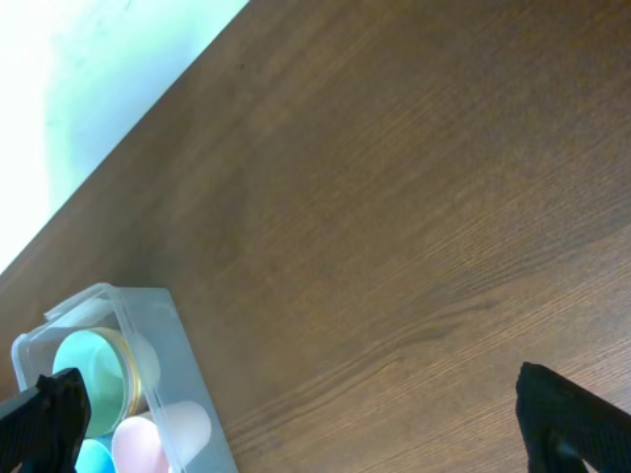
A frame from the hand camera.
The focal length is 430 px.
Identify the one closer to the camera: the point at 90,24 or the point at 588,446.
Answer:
point at 588,446
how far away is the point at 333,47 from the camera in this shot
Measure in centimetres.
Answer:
44.7
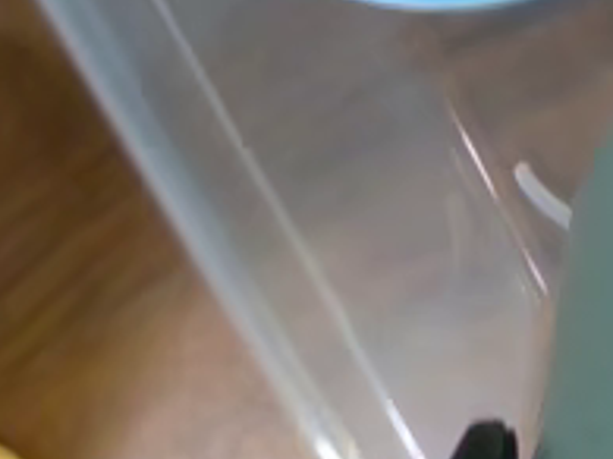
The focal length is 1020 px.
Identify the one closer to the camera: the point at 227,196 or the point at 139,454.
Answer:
point at 227,196
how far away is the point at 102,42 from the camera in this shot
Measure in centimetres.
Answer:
23.6
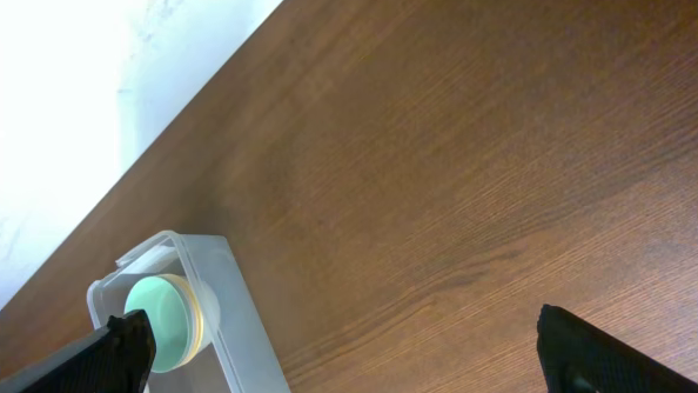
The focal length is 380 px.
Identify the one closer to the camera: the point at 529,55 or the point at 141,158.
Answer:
point at 529,55
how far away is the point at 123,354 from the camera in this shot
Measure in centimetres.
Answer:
8.3
